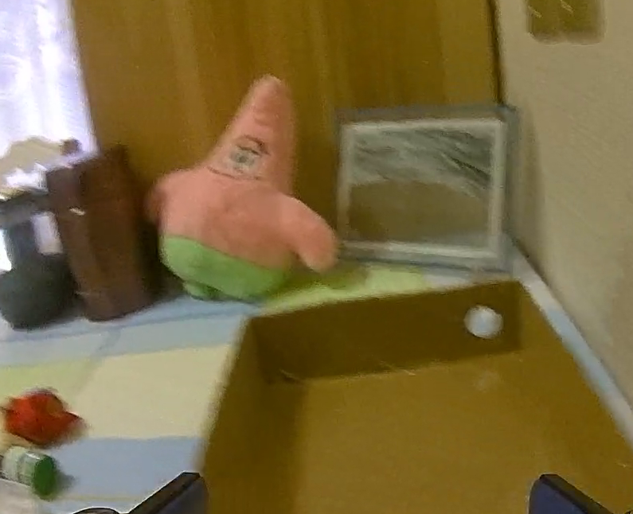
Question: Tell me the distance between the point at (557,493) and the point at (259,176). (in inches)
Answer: Close to 22.1in.

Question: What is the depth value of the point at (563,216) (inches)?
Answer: Roughly 20.0in from the viewpoint.

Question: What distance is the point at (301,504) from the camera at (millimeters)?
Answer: Maybe 335mm.

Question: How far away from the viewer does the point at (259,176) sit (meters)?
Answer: That's 0.640m.

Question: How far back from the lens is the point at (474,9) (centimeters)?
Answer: Approximately 64.3cm.

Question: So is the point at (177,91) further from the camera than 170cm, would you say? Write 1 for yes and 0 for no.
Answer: 0

